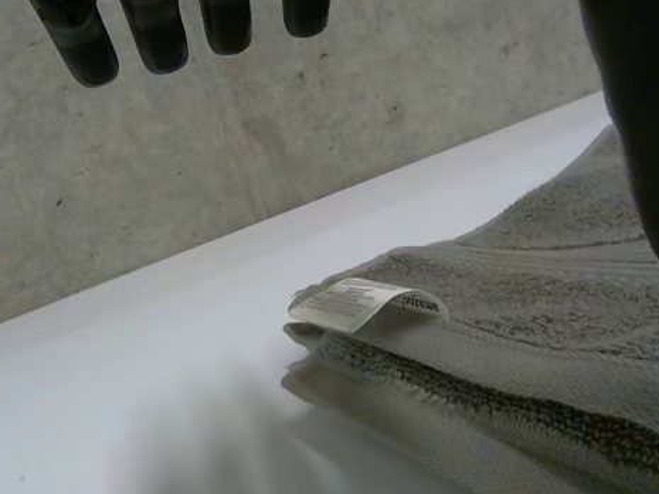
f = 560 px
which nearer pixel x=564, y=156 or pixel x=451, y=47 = pixel x=564, y=156
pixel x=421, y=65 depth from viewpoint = 738 mm
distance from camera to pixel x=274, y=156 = 681 mm
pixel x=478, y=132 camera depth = 790 mm
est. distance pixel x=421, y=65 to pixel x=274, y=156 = 240 mm
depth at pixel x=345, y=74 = 699 mm
